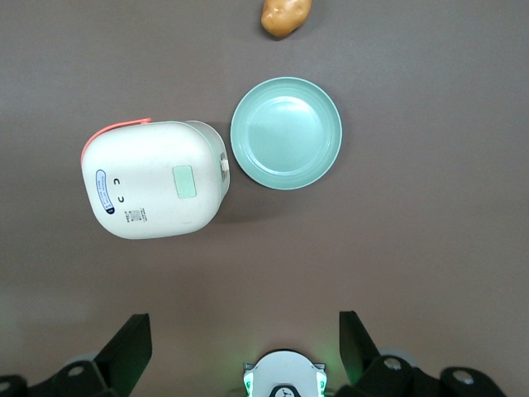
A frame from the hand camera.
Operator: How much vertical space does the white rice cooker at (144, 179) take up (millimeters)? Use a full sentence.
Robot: The white rice cooker at (144, 179) rises 188 mm from the work surface.
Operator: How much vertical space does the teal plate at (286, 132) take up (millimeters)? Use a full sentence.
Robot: The teal plate at (286, 132) stands 19 mm high.
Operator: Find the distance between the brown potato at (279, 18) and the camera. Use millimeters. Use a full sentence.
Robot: In this image, the depth of the brown potato at (279, 18) is roughly 497 mm.
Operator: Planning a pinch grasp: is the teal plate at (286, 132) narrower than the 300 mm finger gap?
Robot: yes
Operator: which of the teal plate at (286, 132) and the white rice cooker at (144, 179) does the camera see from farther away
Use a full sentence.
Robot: Of the teal plate at (286, 132) and the white rice cooker at (144, 179), the one sitting further away is the teal plate.
